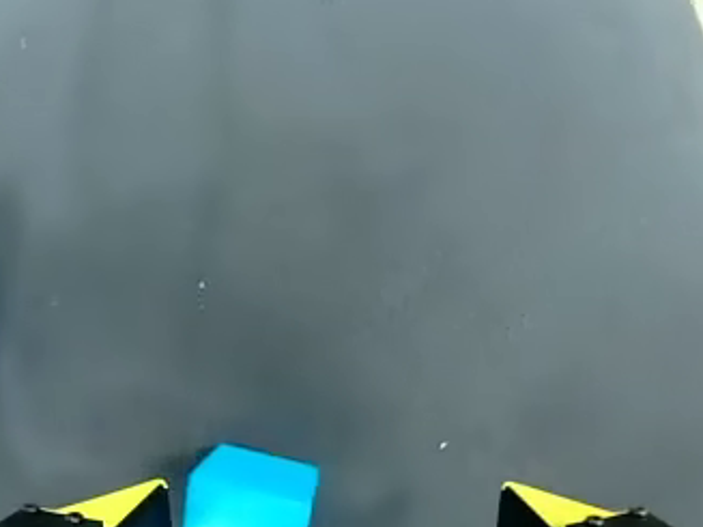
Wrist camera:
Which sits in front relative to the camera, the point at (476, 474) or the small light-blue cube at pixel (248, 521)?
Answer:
The small light-blue cube at pixel (248, 521).
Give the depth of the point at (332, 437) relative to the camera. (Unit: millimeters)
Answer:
About 124 mm.
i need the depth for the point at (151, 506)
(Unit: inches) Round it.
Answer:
About 3 in.
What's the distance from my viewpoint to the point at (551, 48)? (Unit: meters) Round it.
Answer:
About 0.14 m.
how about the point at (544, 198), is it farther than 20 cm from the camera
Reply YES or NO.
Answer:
NO.
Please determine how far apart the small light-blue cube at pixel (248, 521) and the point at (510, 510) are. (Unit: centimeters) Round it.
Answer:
About 6 cm.
